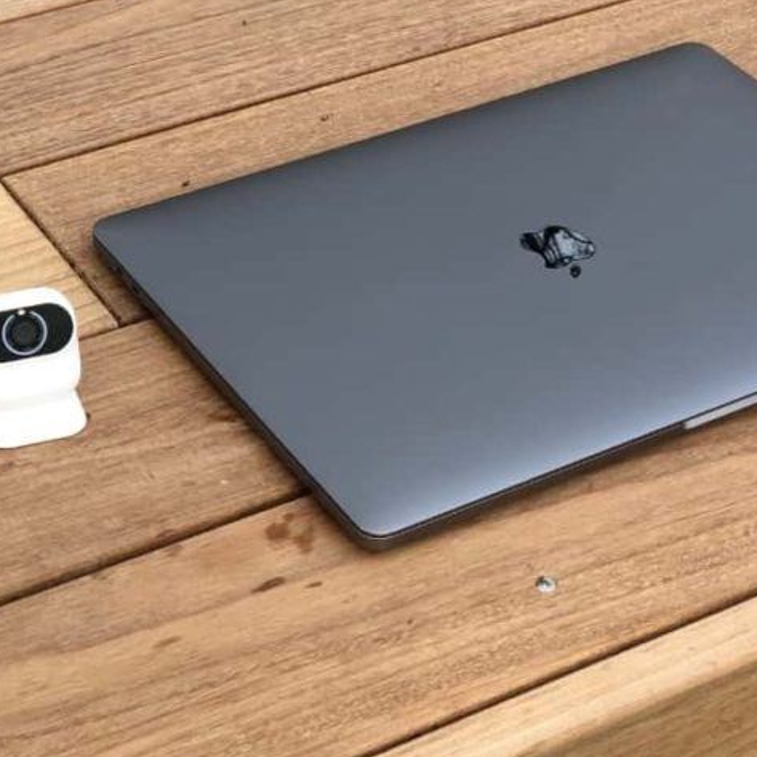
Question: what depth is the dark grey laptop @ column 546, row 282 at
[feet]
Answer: About 5 feet

